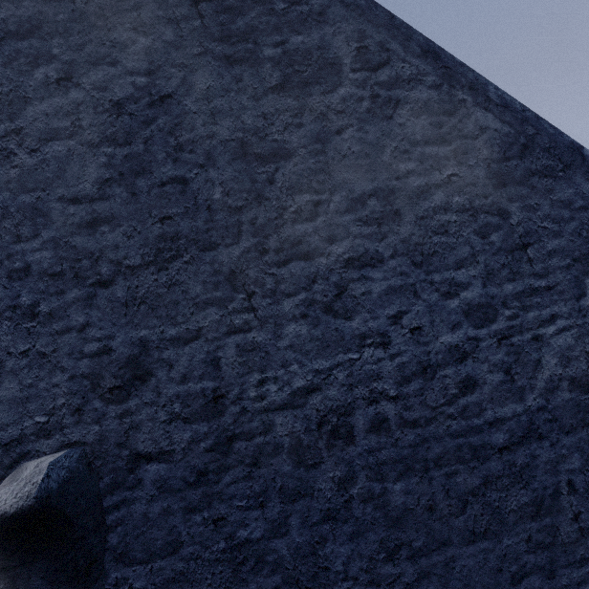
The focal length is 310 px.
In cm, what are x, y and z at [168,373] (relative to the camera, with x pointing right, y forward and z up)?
(-77, 186, -48)

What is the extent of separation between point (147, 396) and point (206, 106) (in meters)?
1.84

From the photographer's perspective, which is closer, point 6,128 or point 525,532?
point 6,128

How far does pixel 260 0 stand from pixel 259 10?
0.23ft

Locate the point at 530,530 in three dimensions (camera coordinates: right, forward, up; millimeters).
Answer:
(1579, 2026, -1581)

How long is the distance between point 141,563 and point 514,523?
2402mm

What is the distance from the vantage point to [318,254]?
197 cm

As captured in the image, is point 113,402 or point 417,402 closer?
point 113,402

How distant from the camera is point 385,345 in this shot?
6.50 ft

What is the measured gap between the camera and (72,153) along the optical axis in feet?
6.14

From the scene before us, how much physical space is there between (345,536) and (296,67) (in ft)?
9.98

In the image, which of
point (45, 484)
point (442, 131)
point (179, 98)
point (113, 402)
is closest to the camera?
point (45, 484)

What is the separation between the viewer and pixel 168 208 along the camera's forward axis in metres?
1.91

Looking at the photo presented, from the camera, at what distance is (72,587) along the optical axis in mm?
1538

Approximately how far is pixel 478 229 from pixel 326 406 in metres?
1.56

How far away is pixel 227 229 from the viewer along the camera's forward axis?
6.33 feet

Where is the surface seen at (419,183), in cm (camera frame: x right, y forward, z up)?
(83, 206, 74)

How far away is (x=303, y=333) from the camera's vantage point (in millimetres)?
1940

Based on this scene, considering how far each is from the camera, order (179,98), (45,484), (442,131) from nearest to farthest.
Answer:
1. (45,484)
2. (179,98)
3. (442,131)

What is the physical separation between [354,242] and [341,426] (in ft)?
3.91

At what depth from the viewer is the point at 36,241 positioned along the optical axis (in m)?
1.83

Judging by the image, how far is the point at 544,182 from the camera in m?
2.14

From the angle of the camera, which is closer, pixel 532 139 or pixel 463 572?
pixel 463 572
